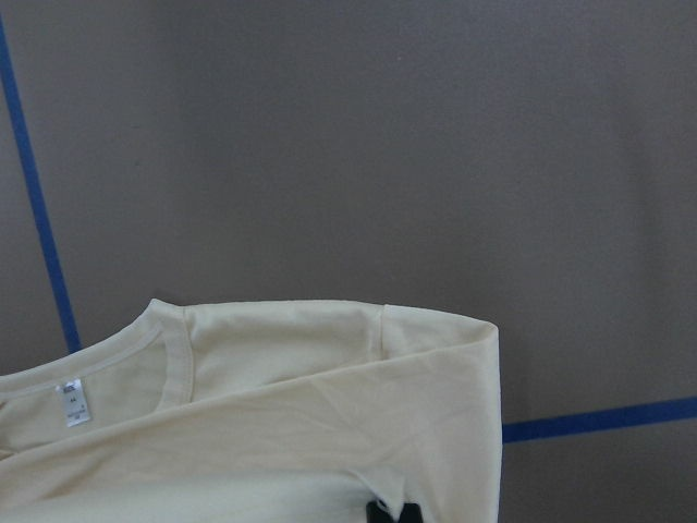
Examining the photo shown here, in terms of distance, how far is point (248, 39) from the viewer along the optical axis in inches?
10.81

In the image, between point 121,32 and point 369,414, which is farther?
point 121,32

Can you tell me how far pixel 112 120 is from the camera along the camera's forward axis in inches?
11.70

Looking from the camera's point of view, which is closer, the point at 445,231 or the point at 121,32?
the point at 445,231

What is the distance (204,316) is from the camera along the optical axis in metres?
0.286

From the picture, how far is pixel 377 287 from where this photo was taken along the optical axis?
0.265m

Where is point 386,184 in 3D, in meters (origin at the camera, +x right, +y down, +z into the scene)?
(0.019, -0.039, 0.260)

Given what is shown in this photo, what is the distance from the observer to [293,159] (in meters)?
0.272

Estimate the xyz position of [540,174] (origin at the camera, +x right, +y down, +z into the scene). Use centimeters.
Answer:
(9.2, -4.1, 24.4)

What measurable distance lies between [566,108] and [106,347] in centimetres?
28.6

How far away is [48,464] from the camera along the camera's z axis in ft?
1.045

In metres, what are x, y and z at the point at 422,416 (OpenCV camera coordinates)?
(0.036, 0.078, 0.252)

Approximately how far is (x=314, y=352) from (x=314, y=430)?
0.042 metres

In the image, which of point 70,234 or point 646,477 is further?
point 70,234

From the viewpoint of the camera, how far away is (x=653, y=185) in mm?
233

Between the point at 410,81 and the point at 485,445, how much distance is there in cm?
18.3

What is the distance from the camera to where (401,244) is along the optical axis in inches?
10.23

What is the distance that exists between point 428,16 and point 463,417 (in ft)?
0.654

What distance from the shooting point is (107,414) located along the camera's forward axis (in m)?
0.305

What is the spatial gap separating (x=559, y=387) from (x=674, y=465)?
0.063 metres
